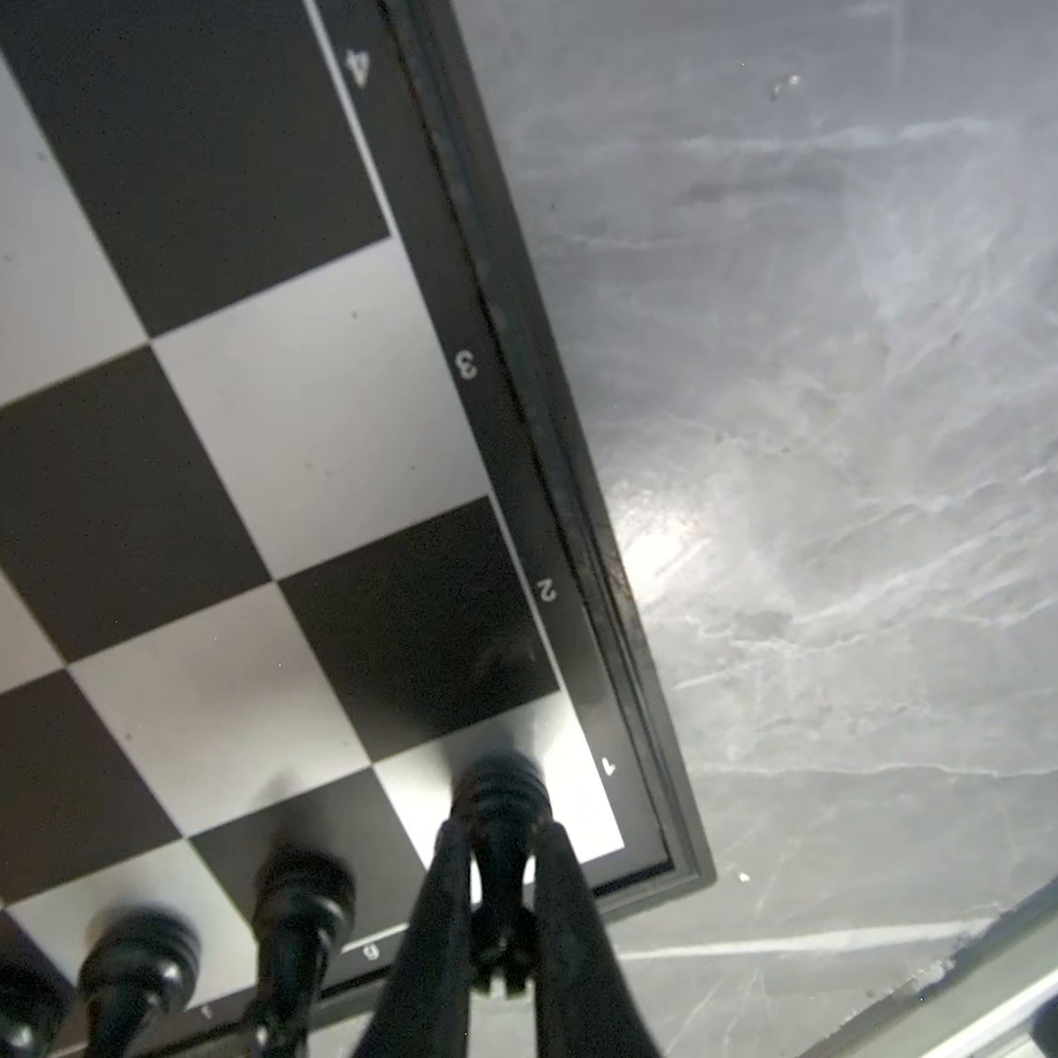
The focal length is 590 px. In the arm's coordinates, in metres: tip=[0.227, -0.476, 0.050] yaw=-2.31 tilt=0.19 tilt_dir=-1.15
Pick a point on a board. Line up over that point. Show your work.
Board: at (146, 553)
Spot straight below the gripper: (499, 861)
Gap right in the picture ≈ -0.052 m
Gap up in the picture ≈ 0.046 m
Picture right, in the arm's axes = (cos(yaw), sin(yaw)) = (cos(-2.31), sin(-2.31)) = (-0.674, -0.739)
Picture up, in the arm's axes = (-sin(yaw), cos(yaw)) = (0.739, -0.674)
Move = gap right × picture right + gap up × picture up = -0.052 × (-0.674, -0.739) + 0.046 × (0.739, -0.674) = (0.069, 0.007) m
Target = tip + move = (0.227, -0.476) + (0.069, 0.007) = (0.296, -0.469) m
Length of the move = √(0.069² + 0.007²) = 0.069 m
Already lined up (within 0.02 m)? 0.069 ≥ 0.02, so no
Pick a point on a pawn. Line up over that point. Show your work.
Pawn: at (140, 964)
Spot straight below the gripper: (499, 861)
Gap right in the picture ≈ -0.063 m
Gap up in the picture ≈ -0.025 m
Picture right, in the arm's axes = (cos(yaw), sin(yaw)) = (cos(-2.31), sin(-2.31)) = (-0.674, -0.739)
Picture up, in the arm's axes = (-sin(yaw), cos(yaw)) = (0.739, -0.674)
Move = gap right × picture right + gap up × picture up = -0.063 × (-0.674, -0.739) + (-0.025) × (0.739, -0.674) = (0.024, 0.063) m
Target = tip + move = (0.227, -0.476) + (0.024, 0.063) = (0.251, -0.413) m
Length of the move = √(0.024² + 0.063²) = 0.067 m
Already lined up (within 0.02 m)? 0.067 ≥ 0.02, so no
